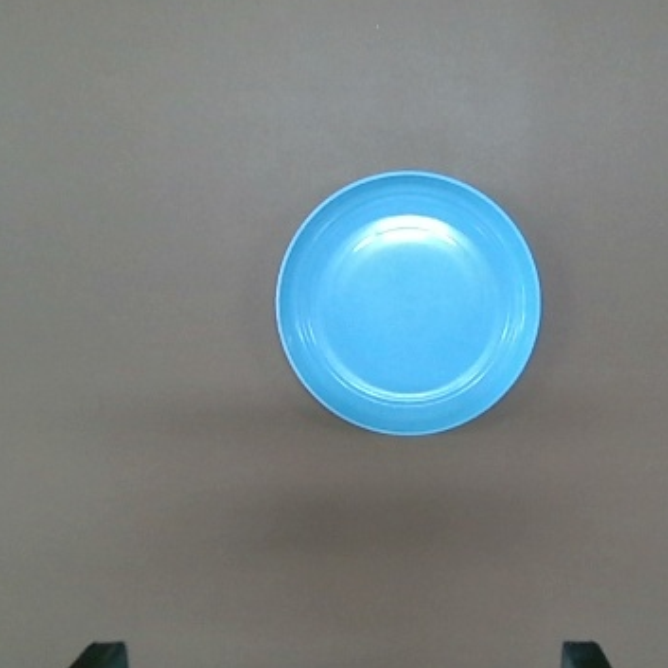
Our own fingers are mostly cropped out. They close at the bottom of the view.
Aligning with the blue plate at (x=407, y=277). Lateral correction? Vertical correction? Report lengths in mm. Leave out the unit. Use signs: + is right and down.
[20, -106]
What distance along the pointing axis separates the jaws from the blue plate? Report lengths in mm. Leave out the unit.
410
